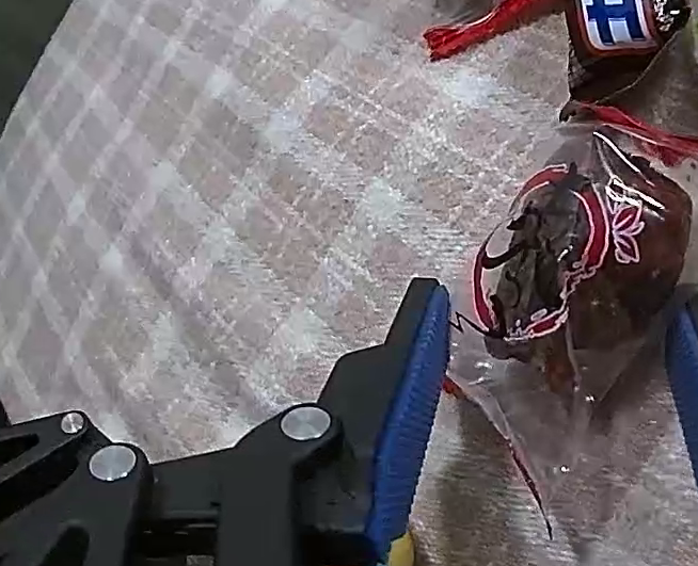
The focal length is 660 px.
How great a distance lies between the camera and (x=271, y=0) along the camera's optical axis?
23.1 cm

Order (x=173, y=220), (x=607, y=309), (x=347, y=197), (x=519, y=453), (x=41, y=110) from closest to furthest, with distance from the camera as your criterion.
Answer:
(x=607, y=309) → (x=519, y=453) → (x=347, y=197) → (x=173, y=220) → (x=41, y=110)

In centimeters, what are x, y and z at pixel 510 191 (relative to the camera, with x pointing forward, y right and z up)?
(15.1, 3.8, 2.2)

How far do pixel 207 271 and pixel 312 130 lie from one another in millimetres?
55

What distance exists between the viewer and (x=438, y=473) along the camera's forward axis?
14.5 cm

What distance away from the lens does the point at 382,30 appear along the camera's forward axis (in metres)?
0.192

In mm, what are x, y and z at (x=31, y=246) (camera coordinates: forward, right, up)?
(295, -156, 8)

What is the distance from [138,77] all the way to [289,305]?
15.3 centimetres

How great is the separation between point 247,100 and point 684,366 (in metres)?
0.171

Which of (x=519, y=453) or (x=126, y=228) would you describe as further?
(x=126, y=228)

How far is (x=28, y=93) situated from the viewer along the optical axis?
359mm

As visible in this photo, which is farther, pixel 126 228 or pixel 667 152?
pixel 126 228

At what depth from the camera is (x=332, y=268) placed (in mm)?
177

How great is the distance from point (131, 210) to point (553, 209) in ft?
0.599

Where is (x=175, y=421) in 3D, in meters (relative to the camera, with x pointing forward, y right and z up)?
(0.200, -0.056, -0.044)

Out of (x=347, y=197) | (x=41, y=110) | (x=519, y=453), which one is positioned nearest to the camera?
(x=519, y=453)

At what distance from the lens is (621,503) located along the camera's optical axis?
0.390 ft

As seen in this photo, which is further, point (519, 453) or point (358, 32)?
point (358, 32)

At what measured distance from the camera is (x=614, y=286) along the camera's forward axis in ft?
0.328

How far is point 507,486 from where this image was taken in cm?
13.4

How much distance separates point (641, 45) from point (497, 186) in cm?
4.8

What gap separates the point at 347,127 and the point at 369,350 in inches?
4.01

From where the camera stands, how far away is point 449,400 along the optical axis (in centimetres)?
14.7
